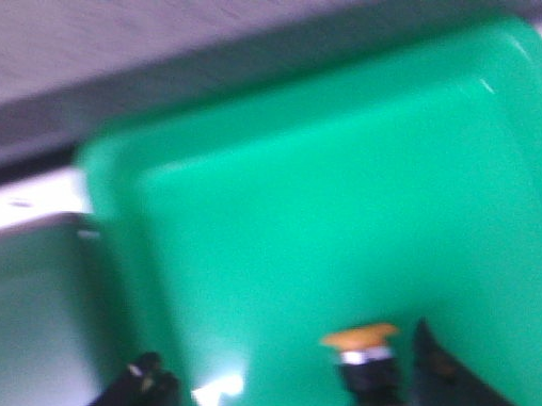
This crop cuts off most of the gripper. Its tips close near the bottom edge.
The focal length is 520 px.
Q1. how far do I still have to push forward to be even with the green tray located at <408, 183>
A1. 0.196 metres ahead.

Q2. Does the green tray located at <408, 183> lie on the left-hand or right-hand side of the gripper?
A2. Right, judging by the image.

